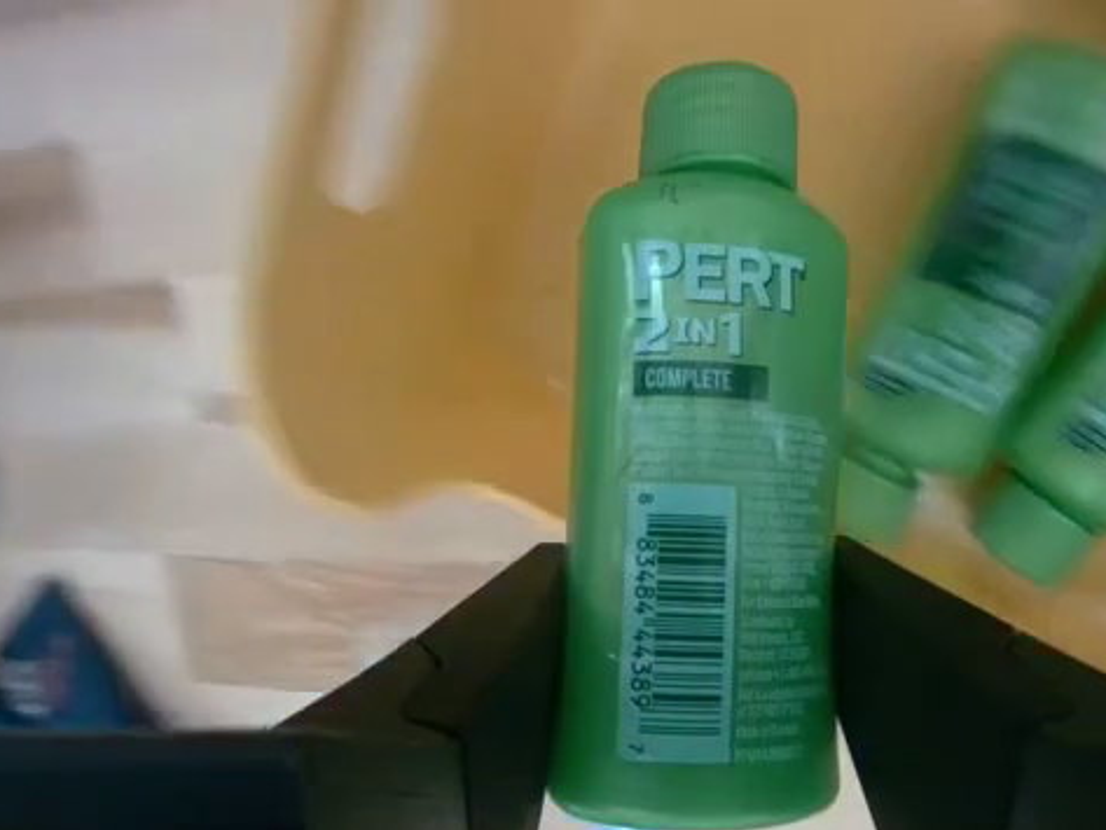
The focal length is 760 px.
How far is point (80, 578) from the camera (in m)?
0.260
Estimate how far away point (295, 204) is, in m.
0.207
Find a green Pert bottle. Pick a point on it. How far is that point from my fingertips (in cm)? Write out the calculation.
Where the fingertips would meet: pixel (697, 560), depth ~ 11.0 cm
Green Pert bottle: pixel (697, 704), depth ~ 8.5 cm
Forward = object depth - fingertip depth = 8.5 - 11.0 = -2.5 cm
Right of the fingertips ~ -0.2 cm
Down from the fingertips ~ 1.2 cm
Total distance = sqrt(forward**2 + right**2 + down**2) = sqrt((-2.5)**2 + (-0.2)**2 + 1.2**2) = 2.8 cm
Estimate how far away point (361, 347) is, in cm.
21.1
